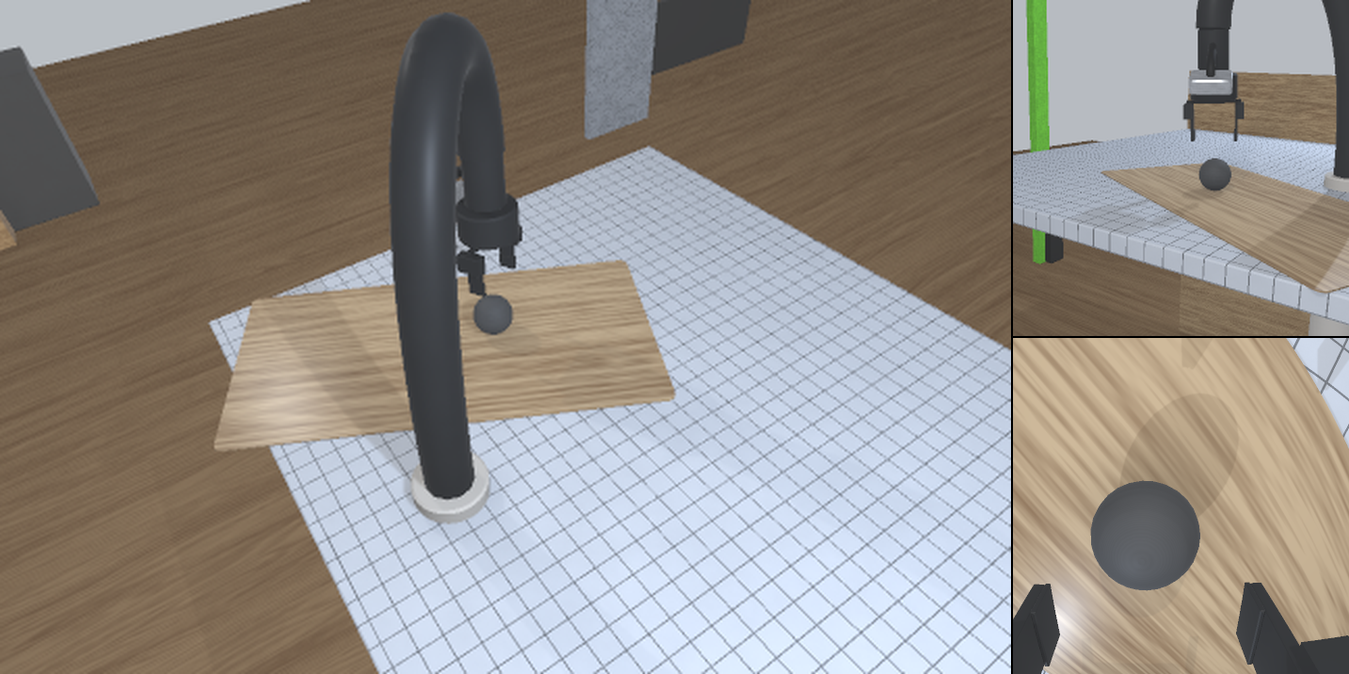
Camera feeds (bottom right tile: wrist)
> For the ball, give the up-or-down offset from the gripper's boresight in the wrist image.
1.6 centimetres up
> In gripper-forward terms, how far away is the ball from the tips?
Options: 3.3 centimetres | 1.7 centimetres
3.3 centimetres
